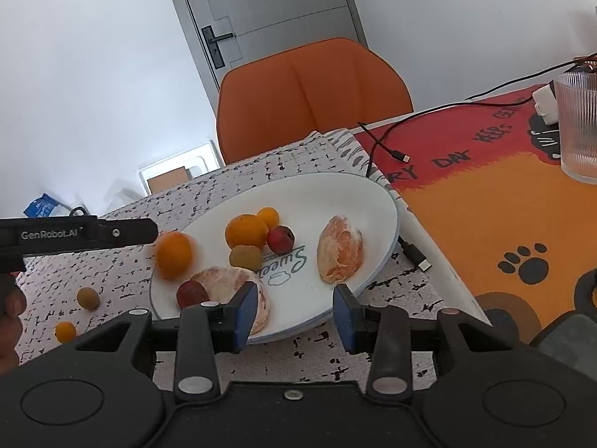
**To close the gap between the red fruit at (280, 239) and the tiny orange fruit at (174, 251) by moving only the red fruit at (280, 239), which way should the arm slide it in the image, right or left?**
left

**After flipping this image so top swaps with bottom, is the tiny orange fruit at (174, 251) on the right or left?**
left

